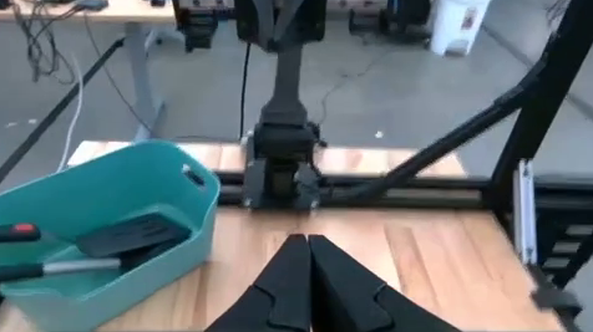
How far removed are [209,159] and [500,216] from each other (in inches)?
20.69

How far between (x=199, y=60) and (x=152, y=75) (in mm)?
468

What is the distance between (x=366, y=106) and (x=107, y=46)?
2.245m

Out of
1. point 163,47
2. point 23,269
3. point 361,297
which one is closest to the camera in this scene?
point 361,297

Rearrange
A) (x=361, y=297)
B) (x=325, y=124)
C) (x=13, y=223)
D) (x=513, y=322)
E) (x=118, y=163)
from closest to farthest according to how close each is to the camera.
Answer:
(x=361, y=297)
(x=13, y=223)
(x=513, y=322)
(x=118, y=163)
(x=325, y=124)

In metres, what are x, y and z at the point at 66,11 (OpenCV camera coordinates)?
(-1.037, -0.696, 1.777)

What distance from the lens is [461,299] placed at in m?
0.551

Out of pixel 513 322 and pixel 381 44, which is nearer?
pixel 513 322

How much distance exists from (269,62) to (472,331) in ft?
10.498

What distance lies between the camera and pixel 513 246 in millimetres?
643

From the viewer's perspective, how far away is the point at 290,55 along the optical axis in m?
0.608

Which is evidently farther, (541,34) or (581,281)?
(541,34)

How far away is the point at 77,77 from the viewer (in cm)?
295.5

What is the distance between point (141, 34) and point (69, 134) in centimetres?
77.8

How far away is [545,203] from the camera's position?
70.6 centimetres

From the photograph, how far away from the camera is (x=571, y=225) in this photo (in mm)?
719

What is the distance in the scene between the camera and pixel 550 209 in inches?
27.62

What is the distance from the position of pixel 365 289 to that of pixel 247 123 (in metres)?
2.610

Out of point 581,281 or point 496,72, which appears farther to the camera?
point 496,72

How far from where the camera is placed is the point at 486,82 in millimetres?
3478

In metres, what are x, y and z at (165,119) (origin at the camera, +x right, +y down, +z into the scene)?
(-0.865, -0.301, 2.614)

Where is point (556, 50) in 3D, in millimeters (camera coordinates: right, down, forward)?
(329, -146, 539)

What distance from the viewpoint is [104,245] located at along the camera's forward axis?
541 millimetres
